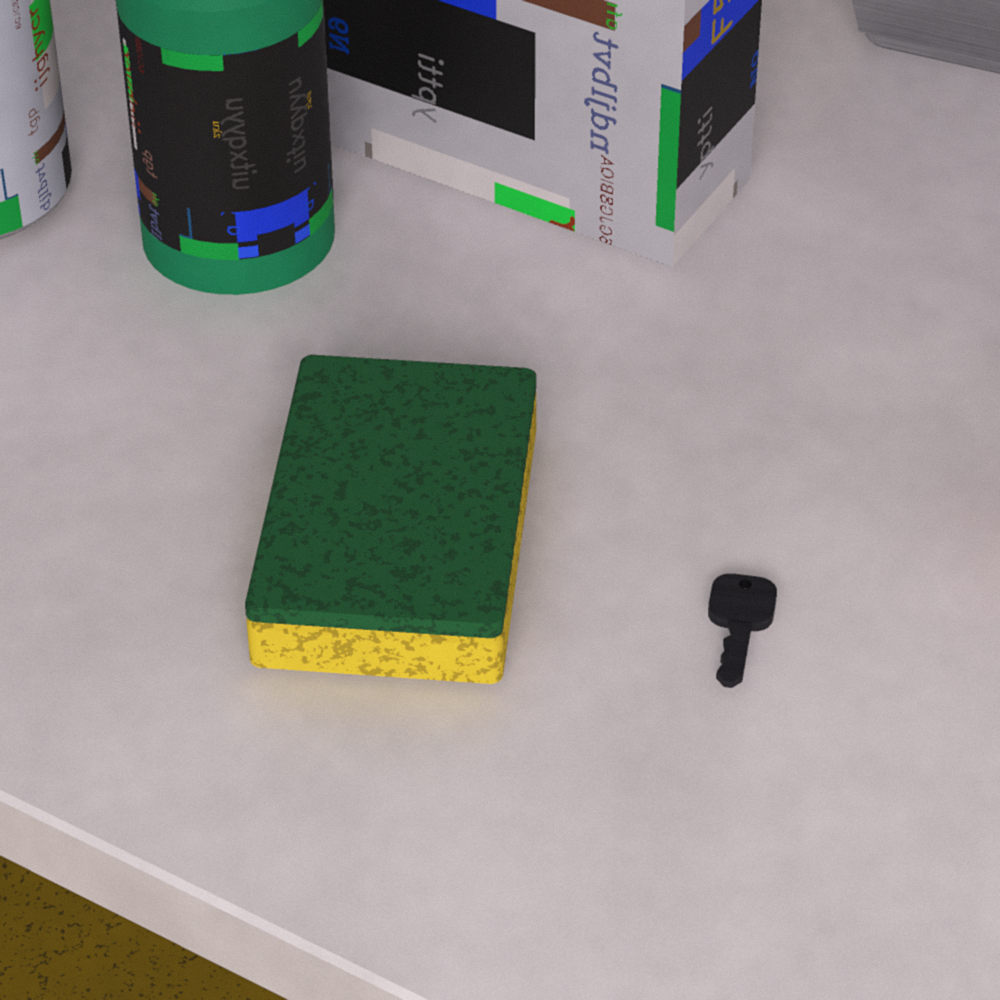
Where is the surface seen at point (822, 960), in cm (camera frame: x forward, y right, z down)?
(77.7, 8.6, 12.2)

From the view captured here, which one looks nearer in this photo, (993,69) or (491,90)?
(491,90)

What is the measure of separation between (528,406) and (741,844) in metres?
0.17

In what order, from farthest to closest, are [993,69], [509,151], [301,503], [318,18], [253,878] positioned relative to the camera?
1. [993,69]
2. [509,151]
3. [318,18]
4. [301,503]
5. [253,878]

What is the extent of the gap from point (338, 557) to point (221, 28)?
17.8 cm

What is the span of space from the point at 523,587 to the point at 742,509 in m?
0.08

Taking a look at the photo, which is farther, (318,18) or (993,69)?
(993,69)

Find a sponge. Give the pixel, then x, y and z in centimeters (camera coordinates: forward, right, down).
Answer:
(395, 520), at (86.4, -3.1, 0.6)

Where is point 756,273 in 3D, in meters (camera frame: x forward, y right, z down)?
(0.990, 0.087, -0.077)

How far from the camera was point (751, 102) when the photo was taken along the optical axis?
100.1cm

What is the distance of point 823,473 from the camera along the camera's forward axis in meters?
0.92

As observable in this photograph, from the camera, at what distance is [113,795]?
820mm

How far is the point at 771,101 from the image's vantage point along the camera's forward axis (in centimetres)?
106.3

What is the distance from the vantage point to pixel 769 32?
1095mm

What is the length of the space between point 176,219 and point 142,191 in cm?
1.8

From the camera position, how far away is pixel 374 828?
2.660 feet

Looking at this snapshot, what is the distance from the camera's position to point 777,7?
110.7cm

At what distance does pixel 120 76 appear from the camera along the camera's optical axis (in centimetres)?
107.6
